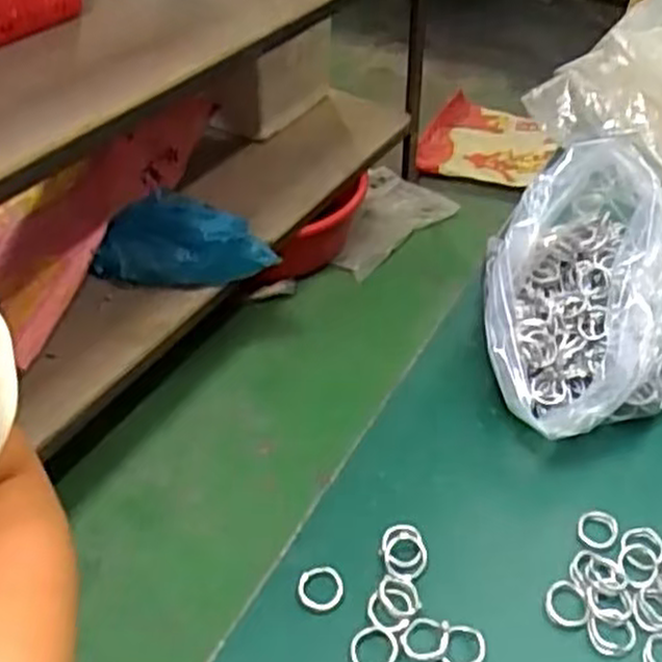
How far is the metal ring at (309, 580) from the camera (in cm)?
37.2
